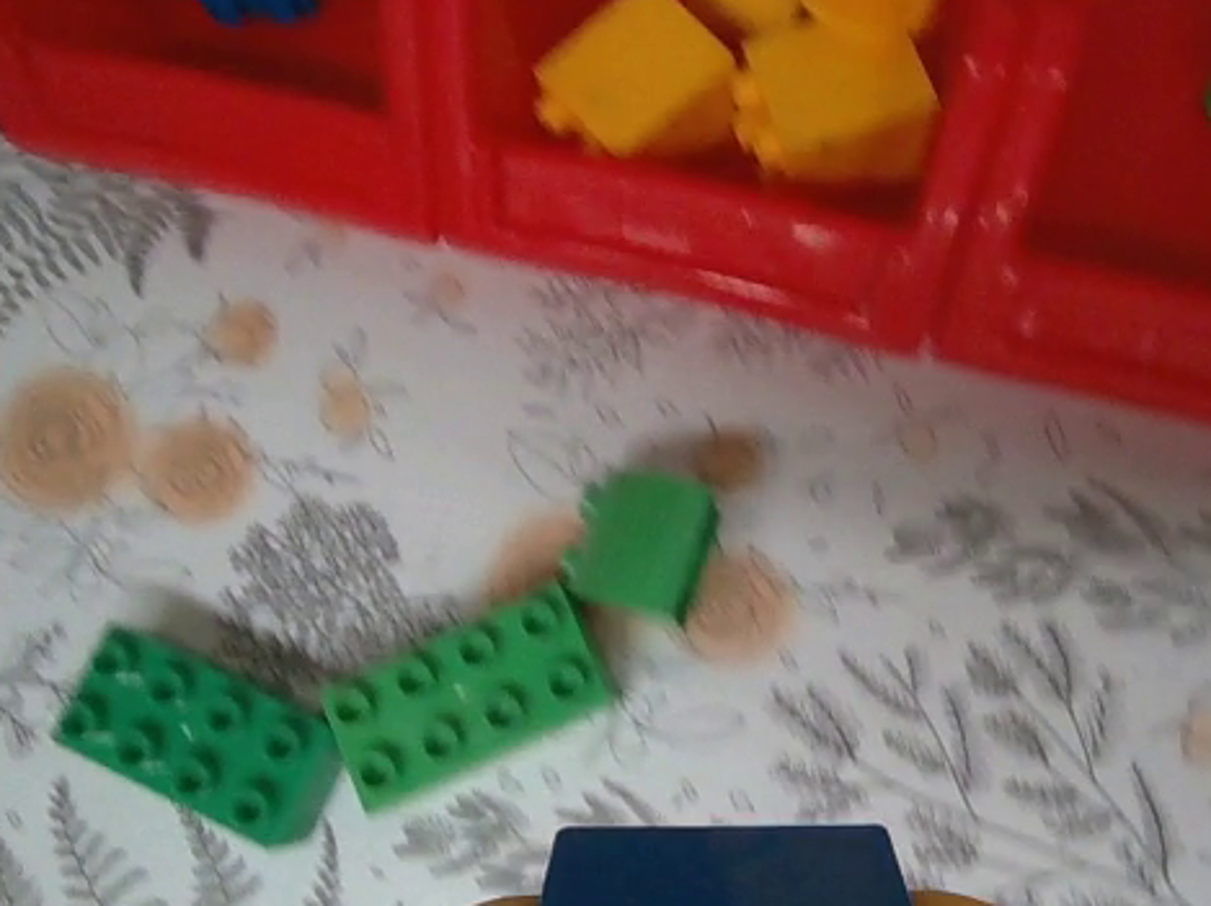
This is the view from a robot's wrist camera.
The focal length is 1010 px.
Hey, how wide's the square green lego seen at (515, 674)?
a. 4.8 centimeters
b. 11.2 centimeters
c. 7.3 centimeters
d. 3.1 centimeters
d
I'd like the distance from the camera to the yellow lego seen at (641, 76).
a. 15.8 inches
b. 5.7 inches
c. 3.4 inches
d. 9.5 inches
d
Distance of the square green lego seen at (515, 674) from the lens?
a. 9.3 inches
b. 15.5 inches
a
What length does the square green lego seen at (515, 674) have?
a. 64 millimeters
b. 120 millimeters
a
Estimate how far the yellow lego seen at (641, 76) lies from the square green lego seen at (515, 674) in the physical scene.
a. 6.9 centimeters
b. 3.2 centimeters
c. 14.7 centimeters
c
